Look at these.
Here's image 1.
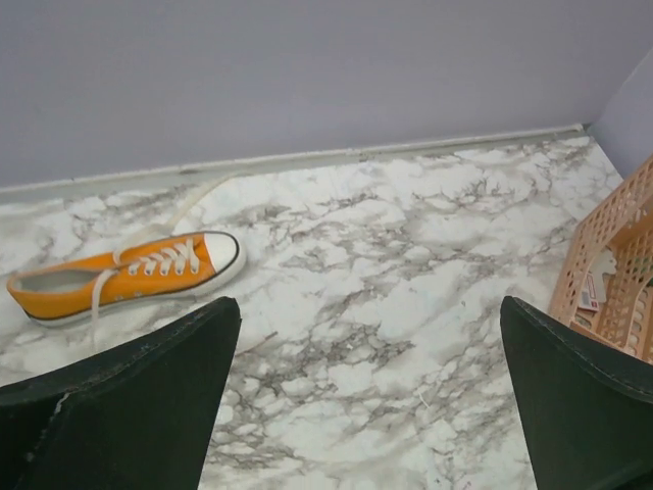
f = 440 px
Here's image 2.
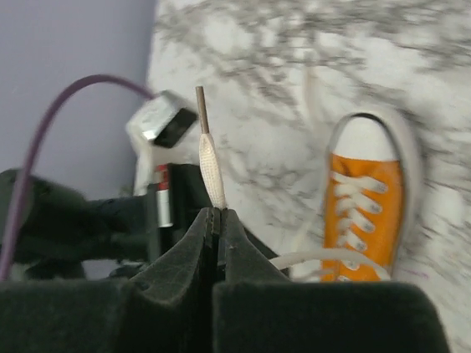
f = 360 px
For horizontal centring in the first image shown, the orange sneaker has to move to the right.
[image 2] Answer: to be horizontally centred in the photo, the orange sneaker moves left.
